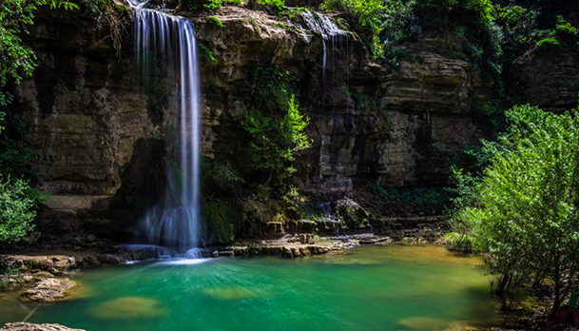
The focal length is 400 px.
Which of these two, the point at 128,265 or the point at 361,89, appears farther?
the point at 361,89

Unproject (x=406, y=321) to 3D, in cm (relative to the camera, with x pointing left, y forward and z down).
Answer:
(-243, 831, 325)

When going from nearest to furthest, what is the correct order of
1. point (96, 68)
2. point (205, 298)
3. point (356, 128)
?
point (205, 298), point (96, 68), point (356, 128)

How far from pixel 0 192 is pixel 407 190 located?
21601 millimetres

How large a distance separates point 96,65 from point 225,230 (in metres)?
8.53

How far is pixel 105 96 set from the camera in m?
16.7

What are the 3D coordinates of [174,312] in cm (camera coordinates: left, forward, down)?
(253, 886, 323)

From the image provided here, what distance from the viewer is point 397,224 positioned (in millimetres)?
21894

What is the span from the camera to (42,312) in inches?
331

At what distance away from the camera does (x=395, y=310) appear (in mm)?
9118

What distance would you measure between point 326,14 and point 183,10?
915 cm

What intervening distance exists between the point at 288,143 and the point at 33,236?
35.9 ft

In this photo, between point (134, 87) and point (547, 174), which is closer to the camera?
point (547, 174)

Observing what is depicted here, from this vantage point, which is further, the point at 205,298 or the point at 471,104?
the point at 471,104

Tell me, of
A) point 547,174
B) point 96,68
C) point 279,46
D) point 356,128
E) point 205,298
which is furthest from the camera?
point 356,128

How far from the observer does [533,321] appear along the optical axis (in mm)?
7673

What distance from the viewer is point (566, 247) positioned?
6677mm

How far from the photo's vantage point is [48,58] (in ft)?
51.5

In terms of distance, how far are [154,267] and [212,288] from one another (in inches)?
134

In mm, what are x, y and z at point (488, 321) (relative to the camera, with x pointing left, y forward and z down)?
(-4094, 8221, 3221)

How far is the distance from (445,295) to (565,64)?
23578 millimetres

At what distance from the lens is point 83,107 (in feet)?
53.5

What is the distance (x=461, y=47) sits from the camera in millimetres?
26569
